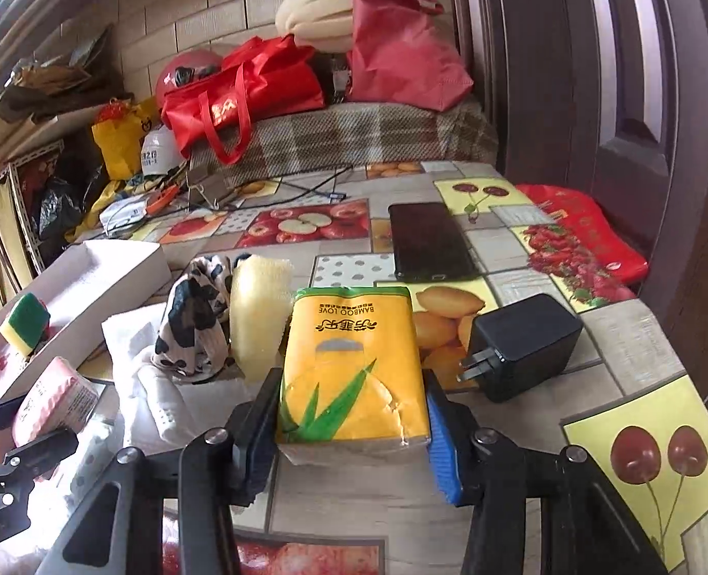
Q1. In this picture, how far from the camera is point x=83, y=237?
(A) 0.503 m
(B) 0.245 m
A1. A

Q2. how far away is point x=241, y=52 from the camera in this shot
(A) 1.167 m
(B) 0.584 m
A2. B

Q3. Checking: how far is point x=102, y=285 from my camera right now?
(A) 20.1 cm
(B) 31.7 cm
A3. B

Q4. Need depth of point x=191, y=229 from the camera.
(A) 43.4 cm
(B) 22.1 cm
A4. A

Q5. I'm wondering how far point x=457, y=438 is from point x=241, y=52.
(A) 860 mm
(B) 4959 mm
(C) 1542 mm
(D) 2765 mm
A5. A

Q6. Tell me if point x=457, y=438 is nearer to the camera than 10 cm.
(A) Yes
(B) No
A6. A

